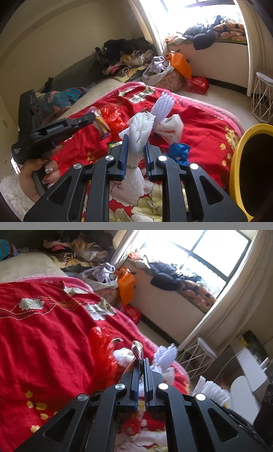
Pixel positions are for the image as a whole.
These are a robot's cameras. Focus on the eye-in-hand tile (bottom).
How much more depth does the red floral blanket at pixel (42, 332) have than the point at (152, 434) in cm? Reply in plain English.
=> 4.0 centimetres more distance.
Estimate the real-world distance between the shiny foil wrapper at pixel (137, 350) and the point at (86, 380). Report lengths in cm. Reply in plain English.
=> About 16.2 centimetres.
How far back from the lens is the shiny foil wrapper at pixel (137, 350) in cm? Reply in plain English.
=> It's roughly 12.4 centimetres from the lens.
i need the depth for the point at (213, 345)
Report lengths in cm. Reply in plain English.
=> I'd estimate 124.5 centimetres.
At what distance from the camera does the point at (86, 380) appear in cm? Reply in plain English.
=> That's 22.3 centimetres.
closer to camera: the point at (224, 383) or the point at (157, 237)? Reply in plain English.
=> The point at (224, 383) is nearer.
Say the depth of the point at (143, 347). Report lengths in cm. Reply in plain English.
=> 40.5 centimetres from the camera.
